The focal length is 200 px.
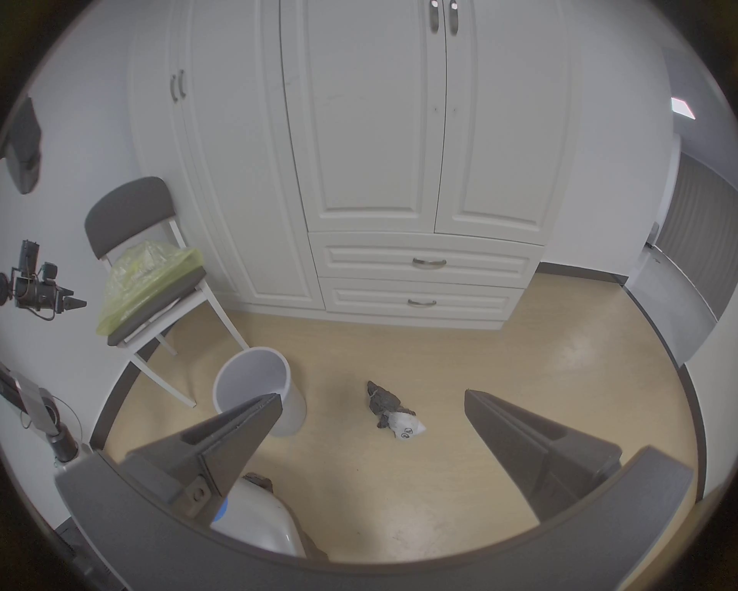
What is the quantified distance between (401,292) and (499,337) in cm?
51.9

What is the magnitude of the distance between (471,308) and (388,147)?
2.112 feet

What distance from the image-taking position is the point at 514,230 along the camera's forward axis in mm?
509

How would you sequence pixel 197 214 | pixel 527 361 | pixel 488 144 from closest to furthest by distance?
1. pixel 488 144
2. pixel 197 214
3. pixel 527 361

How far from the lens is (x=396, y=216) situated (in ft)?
1.810

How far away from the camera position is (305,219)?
1.932 ft

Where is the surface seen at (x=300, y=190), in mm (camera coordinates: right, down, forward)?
(-202, -312, 527)

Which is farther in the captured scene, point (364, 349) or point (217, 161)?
point (364, 349)

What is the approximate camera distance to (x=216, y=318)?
948 millimetres

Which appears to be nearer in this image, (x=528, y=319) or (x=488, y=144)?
(x=488, y=144)

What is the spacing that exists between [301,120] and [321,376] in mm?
819

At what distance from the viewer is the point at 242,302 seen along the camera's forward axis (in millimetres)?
914

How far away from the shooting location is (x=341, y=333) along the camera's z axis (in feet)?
2.840

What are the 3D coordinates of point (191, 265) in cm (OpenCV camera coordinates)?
(-55.5, -9.6, 48.7)

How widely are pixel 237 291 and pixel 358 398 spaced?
2.455ft

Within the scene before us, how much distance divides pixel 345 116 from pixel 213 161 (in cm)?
45.5

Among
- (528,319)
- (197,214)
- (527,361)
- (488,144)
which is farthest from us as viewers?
(528,319)

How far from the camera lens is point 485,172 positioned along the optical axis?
42.7 centimetres

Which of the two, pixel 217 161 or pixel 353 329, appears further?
pixel 353 329

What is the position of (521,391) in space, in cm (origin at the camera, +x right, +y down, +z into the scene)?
(58.1, 36.4, 59.9)

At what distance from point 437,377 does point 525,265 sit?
1.676ft

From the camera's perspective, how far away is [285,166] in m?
0.479

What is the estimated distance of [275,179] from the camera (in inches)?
19.98
